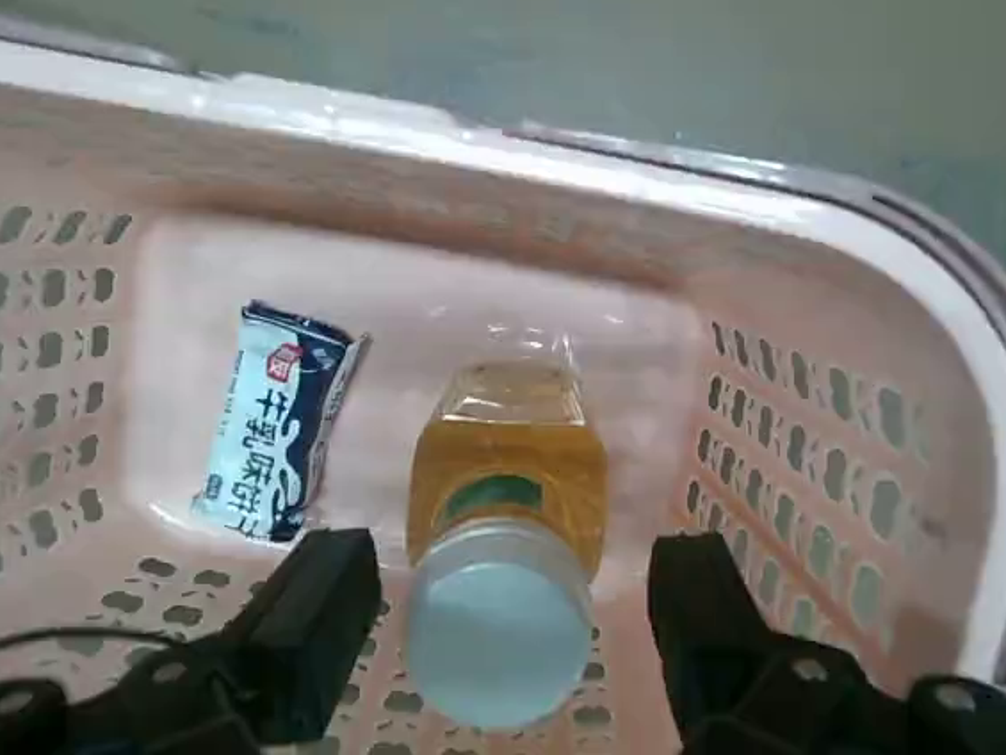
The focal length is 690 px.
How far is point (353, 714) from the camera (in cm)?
22.9
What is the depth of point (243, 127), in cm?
12.3
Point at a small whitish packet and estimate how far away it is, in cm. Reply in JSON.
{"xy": [296, 362], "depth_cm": 26.9}
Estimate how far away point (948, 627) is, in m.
0.139
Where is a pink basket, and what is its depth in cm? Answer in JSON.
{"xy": [821, 385], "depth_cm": 19.2}
